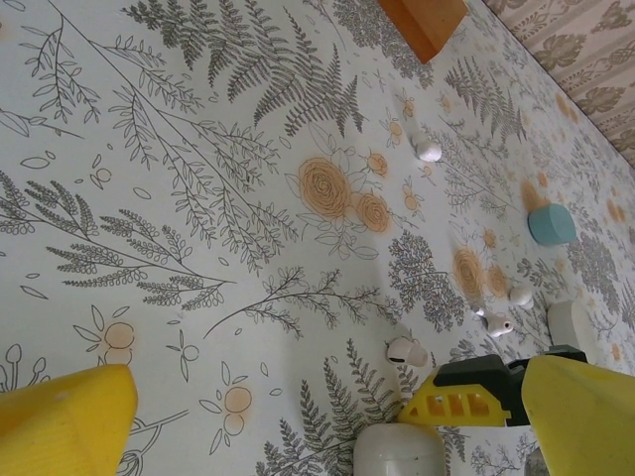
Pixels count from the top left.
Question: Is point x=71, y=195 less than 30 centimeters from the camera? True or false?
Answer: True

